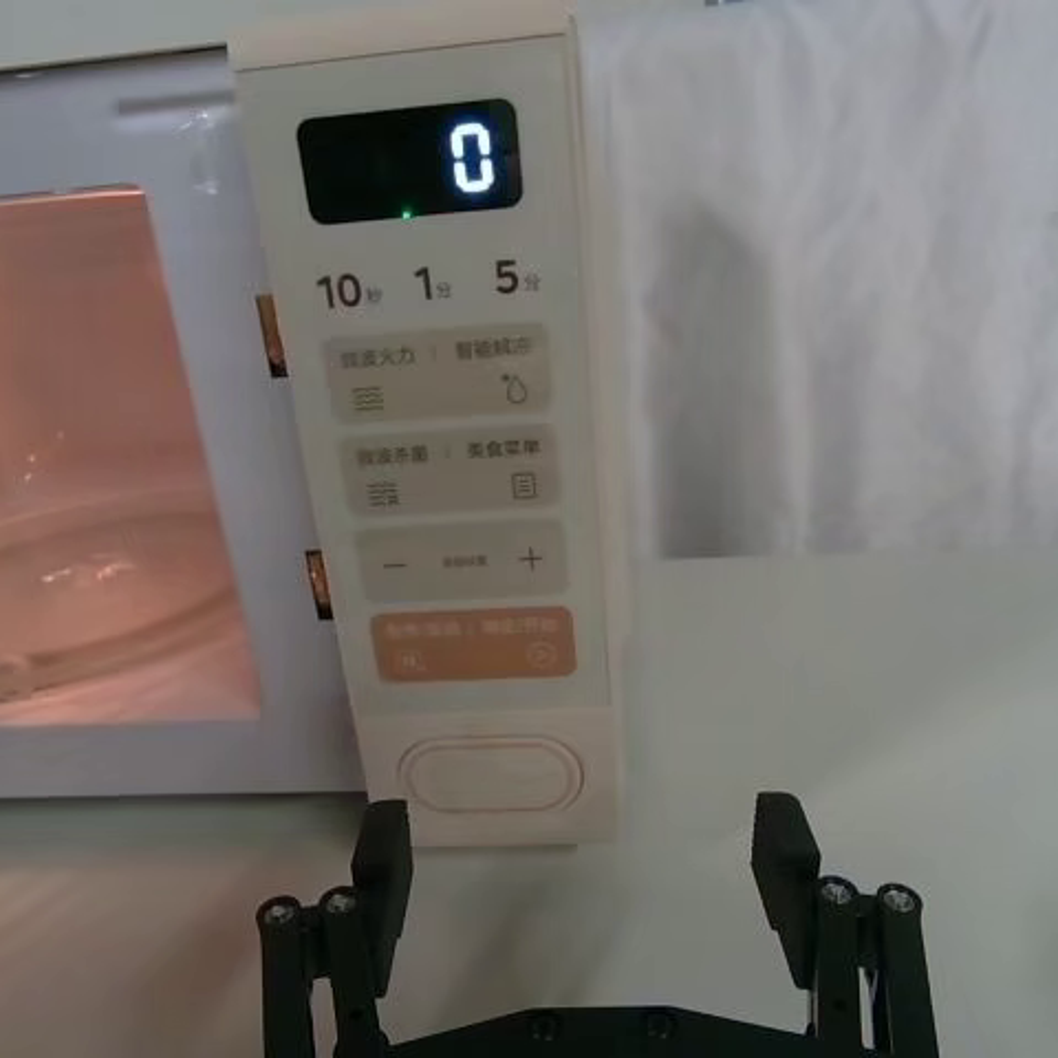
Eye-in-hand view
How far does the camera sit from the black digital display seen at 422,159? ~8.1 in.
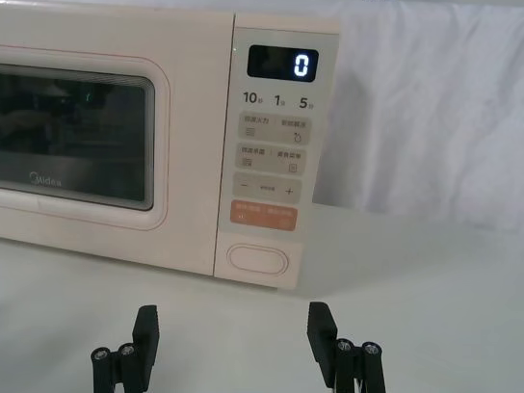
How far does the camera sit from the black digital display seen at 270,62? ~11.5 in.
